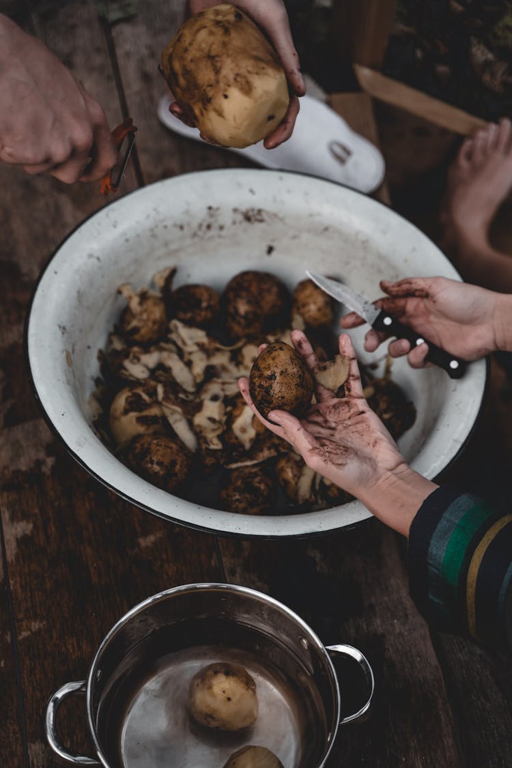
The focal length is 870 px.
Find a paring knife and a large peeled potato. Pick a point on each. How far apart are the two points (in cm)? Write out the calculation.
Paring knife: pixel (388, 324), depth ~ 91.5 cm
Large peeled potato: pixel (226, 77), depth ~ 77.2 cm
Difference in the image plane ~ 26.6 cm
Depth difference = 91.5 - 77.2 = 14.3 cm
Straight-line distance = sqrt(difference in the image plane**2 + depth difference**2) = sqrt(26.6**2 + 14.3**2) = 30.2 cm
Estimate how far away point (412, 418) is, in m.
0.933
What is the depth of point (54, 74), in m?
0.756
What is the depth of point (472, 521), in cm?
71.7
